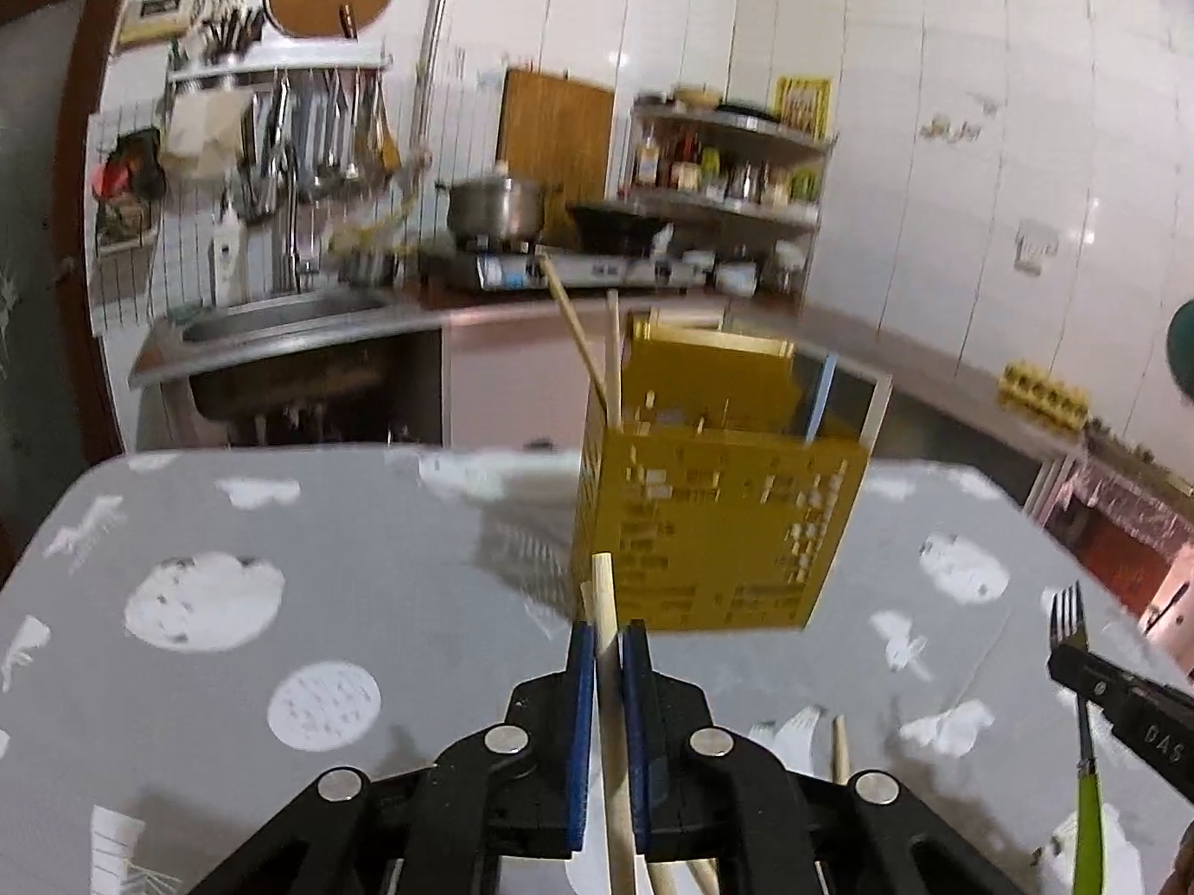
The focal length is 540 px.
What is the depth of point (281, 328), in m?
0.805
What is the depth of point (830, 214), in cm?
167.6
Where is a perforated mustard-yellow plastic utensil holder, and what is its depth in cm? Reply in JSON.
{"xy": [724, 528], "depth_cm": 28.3}
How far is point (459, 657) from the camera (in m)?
0.277
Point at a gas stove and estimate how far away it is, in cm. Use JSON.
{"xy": [507, 270], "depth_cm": 107.4}
